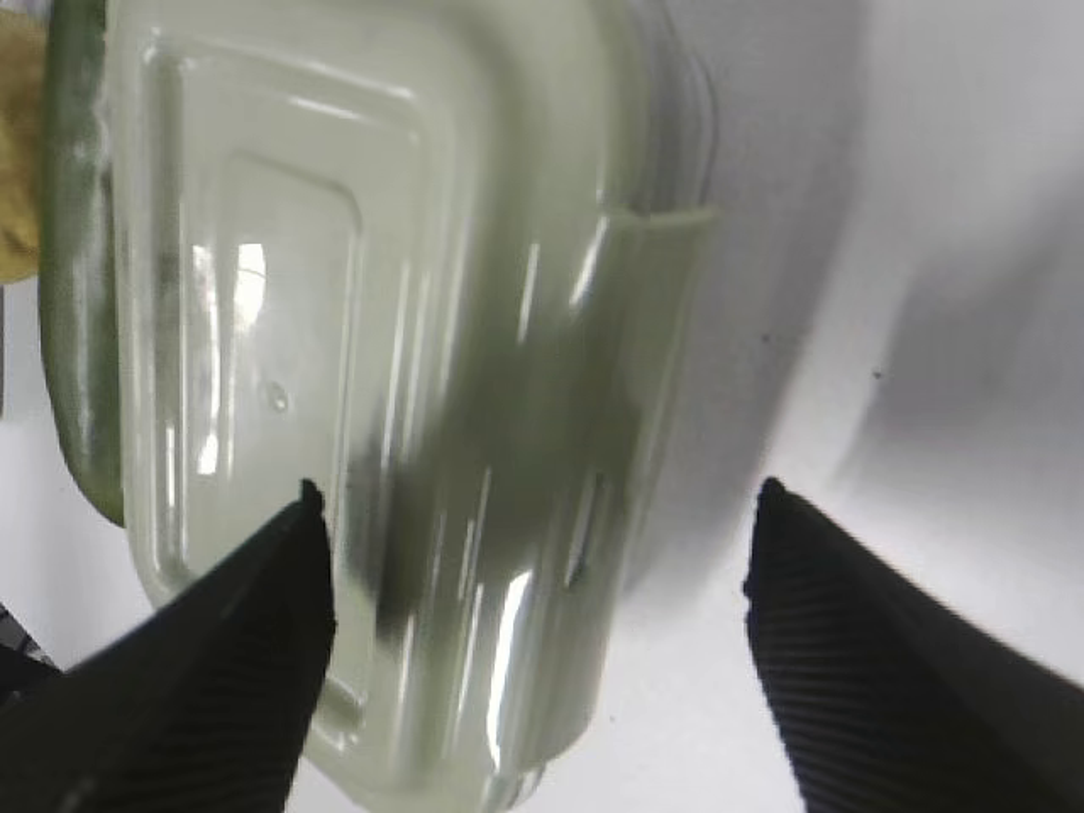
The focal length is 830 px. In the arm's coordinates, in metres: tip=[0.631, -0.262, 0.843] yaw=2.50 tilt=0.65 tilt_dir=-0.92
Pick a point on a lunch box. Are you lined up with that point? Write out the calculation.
Lunch box: pixel (409, 390)
Where the gripper would land, going straight down: (537, 549)
Gap right in the image ~ -0.014 m
Gap up in the image ~ 0.024 m
Image right, in the arm's axes = (cos(yaw), sin(yaw)) = (cos(2.50), sin(2.50)) = (-0.801, 0.598)
Image up, in the arm's axes = (-sin(yaw), cos(yaw)) = (-0.598, -0.801)
Move = gap right * image right + gap up * image up = -0.014 * (-0.801, 0.598) + 0.024 * (-0.598, -0.801) = (-0.003, -0.028) m
New position = tip + move = (0.631, -0.262) + (-0.003, -0.028) = (0.628, -0.290) m
Length of the move = sqrt((-0.003)**2 + (-0.028)**2) = 0.028 m
Lined up (within 0.02 m)? 0.028 >= 0.02, so no
